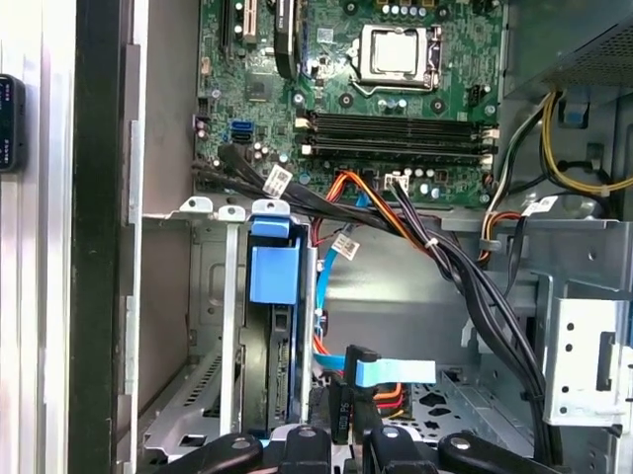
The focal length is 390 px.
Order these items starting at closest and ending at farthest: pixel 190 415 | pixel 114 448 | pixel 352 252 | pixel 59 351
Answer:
1. pixel 114 448
2. pixel 190 415
3. pixel 352 252
4. pixel 59 351

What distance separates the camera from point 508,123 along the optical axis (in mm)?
329

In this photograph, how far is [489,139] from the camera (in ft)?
1.026

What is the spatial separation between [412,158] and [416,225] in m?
0.069

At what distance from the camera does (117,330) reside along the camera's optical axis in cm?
16.6

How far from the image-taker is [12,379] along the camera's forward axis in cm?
33.8

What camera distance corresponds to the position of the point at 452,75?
1.039ft

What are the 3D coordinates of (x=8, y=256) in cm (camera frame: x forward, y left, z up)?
(33.2, 26.5, -1.3)

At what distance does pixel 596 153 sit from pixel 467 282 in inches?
7.66

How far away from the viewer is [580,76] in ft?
0.901

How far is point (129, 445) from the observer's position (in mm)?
174

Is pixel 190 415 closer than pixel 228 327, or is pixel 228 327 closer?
pixel 228 327

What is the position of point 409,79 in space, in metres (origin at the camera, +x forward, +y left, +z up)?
(0.312, -0.075, 0.130)

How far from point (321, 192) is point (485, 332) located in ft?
0.525

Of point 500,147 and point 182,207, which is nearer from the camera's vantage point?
point 182,207

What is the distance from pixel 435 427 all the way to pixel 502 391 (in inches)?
2.89

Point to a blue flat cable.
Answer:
(396, 373)

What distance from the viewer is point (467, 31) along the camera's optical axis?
0.315m
